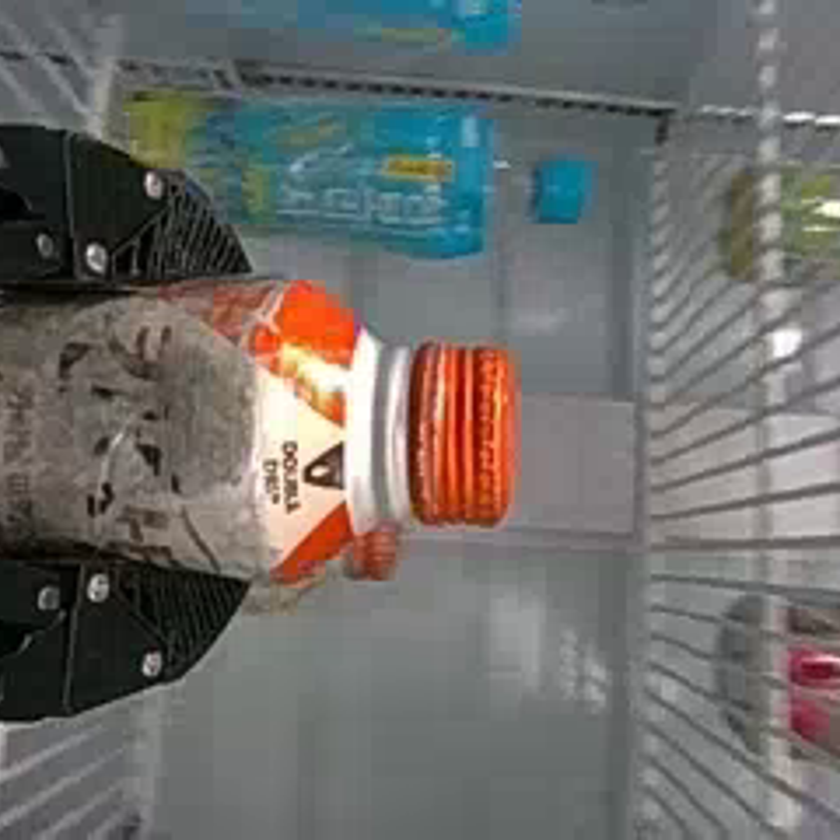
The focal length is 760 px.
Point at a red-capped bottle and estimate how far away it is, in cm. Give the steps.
Pixel: (187, 428)
Edge pixels: (187, 285), (187, 565)
Span in the image = 565 − 285 = 280 px
Physical span ≈ 5.5 cm
Distance = focal length × physical span ÷ span in the image = 760 × 5.5 ÷ 280 = 14.9 cm
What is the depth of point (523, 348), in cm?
50.2
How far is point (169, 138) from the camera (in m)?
0.317
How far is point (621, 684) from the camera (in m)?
0.470
